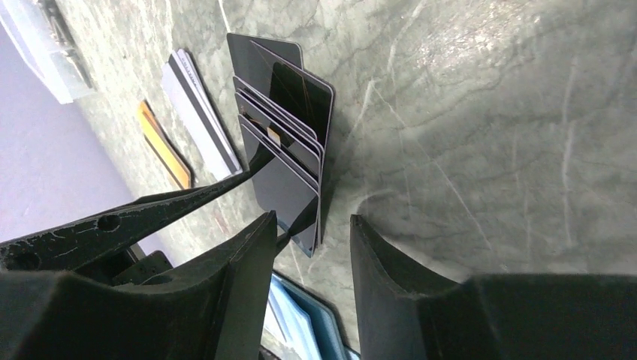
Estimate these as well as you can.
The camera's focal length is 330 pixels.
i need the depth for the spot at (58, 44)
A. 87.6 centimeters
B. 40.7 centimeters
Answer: B
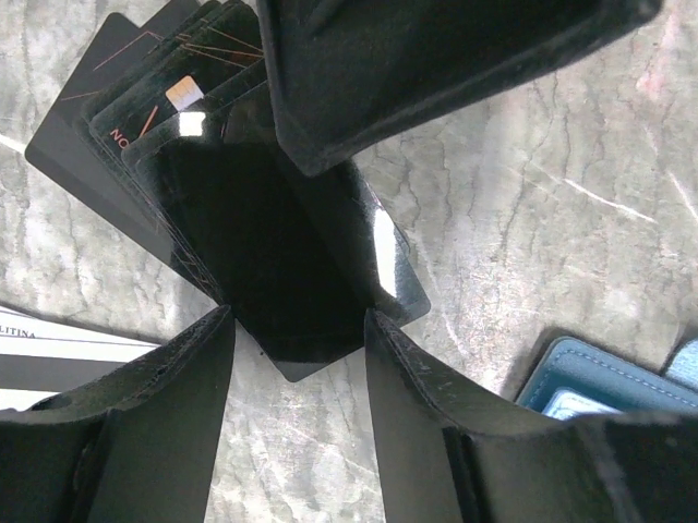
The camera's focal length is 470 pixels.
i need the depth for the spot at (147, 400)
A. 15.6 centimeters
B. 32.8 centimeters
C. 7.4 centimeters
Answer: C
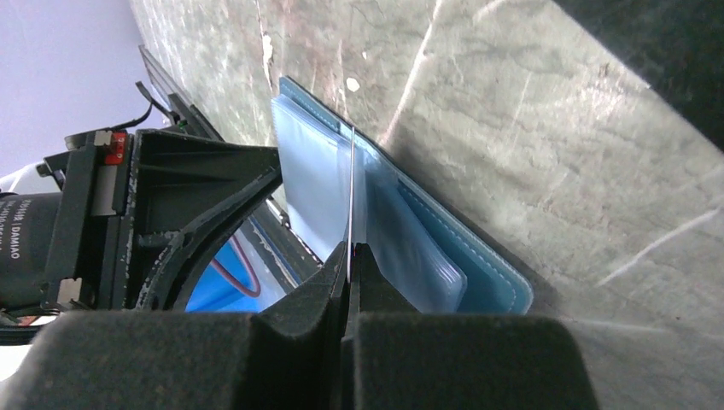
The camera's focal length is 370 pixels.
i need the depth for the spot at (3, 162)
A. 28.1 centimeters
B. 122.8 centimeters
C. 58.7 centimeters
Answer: C
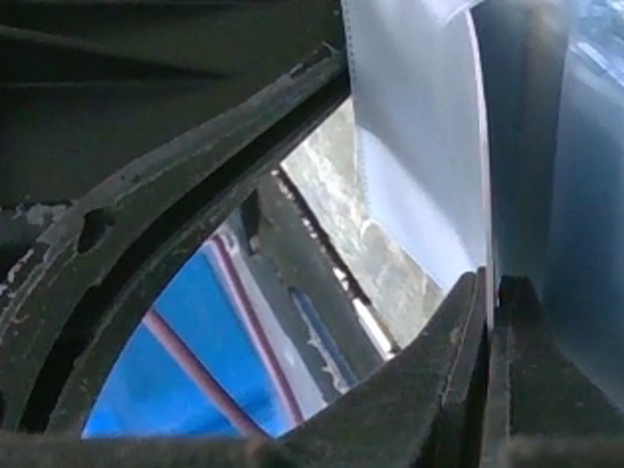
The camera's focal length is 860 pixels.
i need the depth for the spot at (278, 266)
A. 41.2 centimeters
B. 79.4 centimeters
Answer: A
